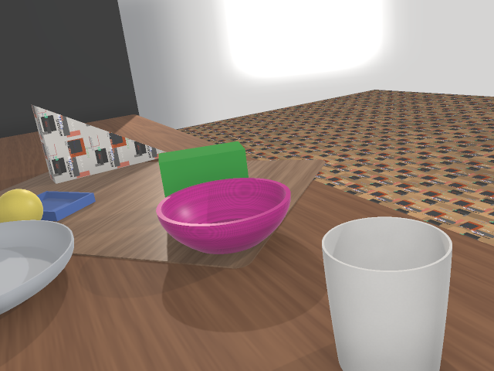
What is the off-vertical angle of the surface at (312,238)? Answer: ~90 deg.
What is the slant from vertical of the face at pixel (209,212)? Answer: ~44 deg.
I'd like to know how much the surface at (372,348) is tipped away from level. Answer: ~86 deg.
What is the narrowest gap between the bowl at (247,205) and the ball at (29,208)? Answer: ~142 millimeters.
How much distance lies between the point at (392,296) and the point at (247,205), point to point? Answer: ~237 millimeters.
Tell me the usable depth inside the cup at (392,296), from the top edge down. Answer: ~57 millimeters.
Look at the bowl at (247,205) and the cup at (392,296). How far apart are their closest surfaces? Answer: ~100 millimeters.
